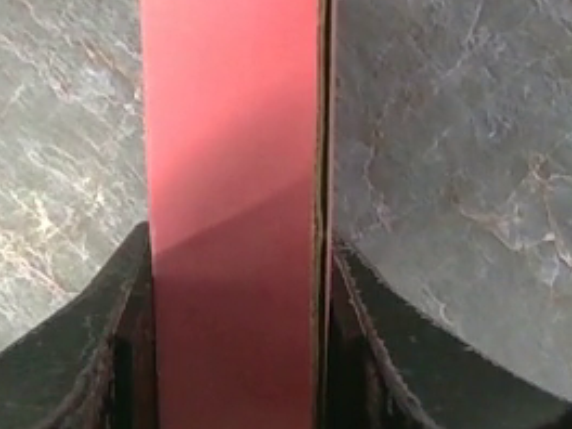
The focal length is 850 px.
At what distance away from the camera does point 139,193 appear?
19.2cm

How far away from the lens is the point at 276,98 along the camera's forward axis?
106 millimetres

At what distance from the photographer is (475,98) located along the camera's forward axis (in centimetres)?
19.0

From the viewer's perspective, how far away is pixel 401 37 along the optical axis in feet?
0.604

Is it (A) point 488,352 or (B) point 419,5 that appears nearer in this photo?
(B) point 419,5

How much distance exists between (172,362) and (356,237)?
8.8cm

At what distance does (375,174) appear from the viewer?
19.5 centimetres

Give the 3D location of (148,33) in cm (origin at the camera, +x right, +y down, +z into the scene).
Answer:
(-1.7, -2.3, 10.4)

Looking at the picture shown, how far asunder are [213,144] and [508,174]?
10.7cm

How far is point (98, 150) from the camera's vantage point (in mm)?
188

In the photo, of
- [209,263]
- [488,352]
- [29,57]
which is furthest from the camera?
[488,352]

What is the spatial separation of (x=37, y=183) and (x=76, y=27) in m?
0.037

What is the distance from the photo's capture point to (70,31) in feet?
0.584

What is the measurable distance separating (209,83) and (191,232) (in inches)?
0.80

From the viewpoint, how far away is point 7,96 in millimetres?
182

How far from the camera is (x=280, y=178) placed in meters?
0.110

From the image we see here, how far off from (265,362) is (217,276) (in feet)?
0.046

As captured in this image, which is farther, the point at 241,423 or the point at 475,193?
the point at 475,193

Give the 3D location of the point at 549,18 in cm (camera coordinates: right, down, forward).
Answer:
(5.8, -4.3, 18.5)

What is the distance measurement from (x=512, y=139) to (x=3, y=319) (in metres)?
0.126

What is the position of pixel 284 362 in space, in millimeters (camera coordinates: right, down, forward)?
(0, 20, 118)

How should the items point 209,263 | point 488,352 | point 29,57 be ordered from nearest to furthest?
1. point 209,263
2. point 29,57
3. point 488,352
